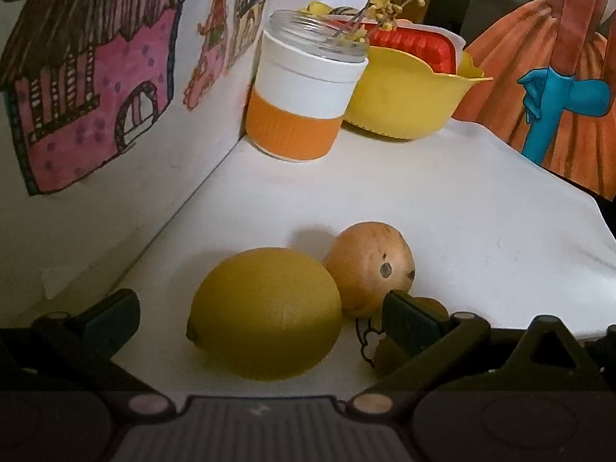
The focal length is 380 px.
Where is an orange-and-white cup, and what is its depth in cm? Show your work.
Position in the image: (306, 90)
Edges: (255, 74), (348, 102)
Span in pixels = √((348 - 255)² + (102 - 74)²) = 97 px
Actual span ≈ 7.6 cm
Distance from the camera = focal length · actual span / span in pixels = 380 · 7.6 / 97 = 29.8 cm
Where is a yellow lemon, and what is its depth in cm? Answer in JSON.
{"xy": [265, 312], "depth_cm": 12.7}
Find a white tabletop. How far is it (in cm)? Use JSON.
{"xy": [490, 214], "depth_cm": 31.9}
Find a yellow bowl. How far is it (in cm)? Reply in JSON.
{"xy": [407, 95], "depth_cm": 32.2}
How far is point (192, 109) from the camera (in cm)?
17.1
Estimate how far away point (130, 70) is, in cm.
12.2
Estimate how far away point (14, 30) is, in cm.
7.1
